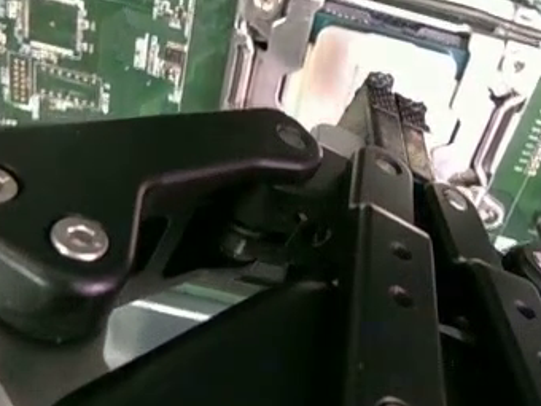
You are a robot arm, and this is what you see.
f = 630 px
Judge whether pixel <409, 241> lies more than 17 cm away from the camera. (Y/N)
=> N
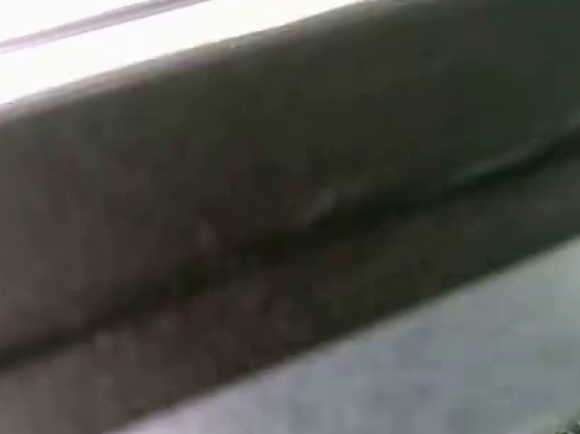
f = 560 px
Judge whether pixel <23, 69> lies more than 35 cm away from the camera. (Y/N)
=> N
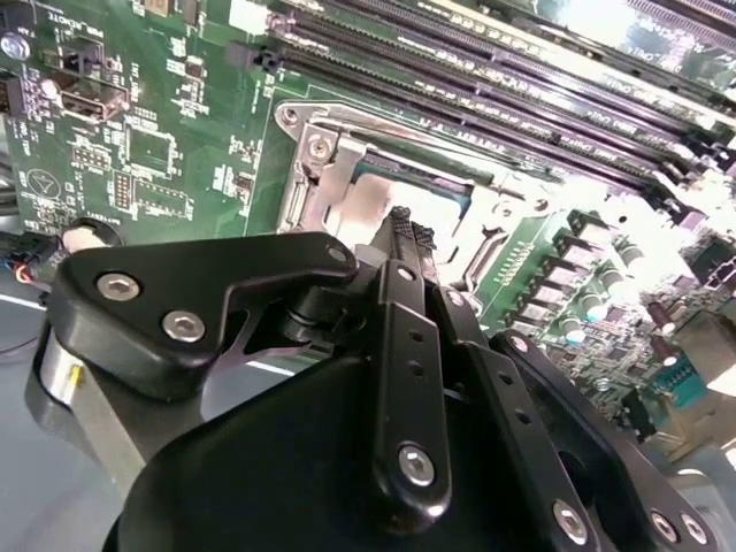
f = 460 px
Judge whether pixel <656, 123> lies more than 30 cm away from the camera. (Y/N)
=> N
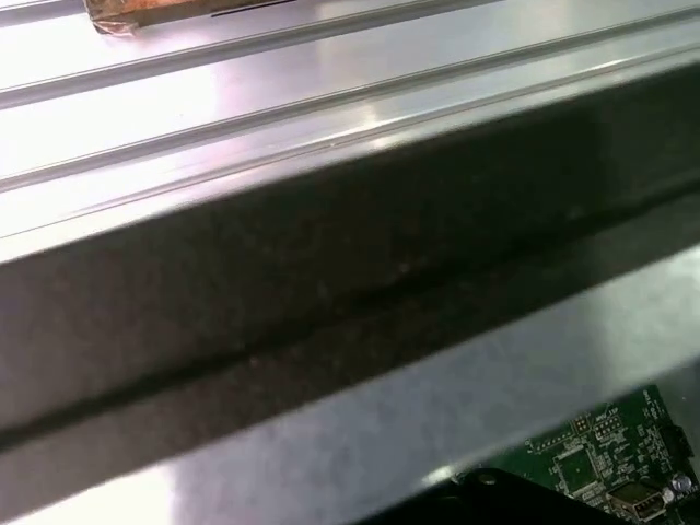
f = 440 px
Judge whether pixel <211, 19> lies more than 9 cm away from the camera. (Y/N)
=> Y
